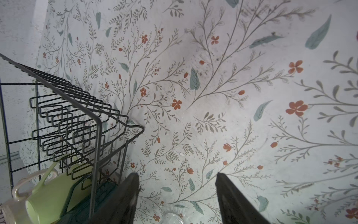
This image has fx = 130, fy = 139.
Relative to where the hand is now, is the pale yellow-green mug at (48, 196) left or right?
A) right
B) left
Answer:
B
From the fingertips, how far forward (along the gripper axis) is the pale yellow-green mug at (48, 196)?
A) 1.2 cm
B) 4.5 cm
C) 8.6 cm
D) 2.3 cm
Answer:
C
